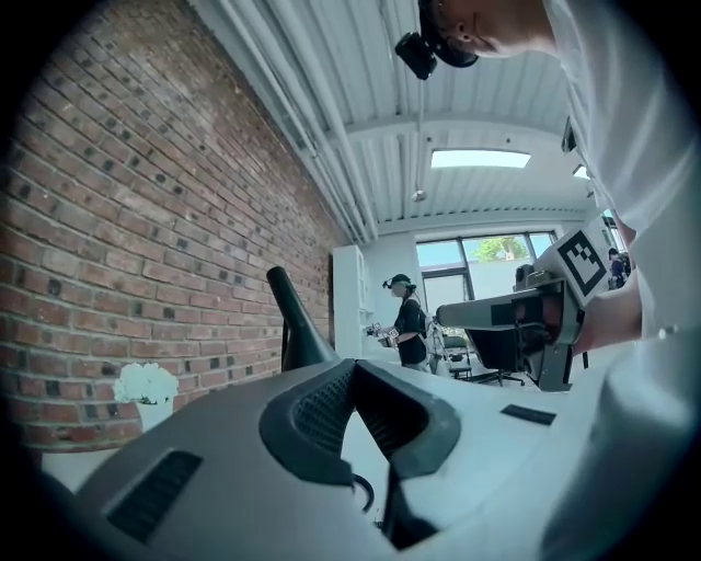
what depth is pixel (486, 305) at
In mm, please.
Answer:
Pixel (486, 305) sits about 128 mm away.
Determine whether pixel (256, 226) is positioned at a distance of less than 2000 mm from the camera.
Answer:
Yes.
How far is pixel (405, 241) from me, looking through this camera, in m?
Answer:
Roughly 2.922 m from the viewpoint.
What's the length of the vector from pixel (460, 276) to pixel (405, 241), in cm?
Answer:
Around 123.2 cm, point to point.
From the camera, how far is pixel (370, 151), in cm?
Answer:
Maybe 158.1 cm.
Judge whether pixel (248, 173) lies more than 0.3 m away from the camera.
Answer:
Yes.
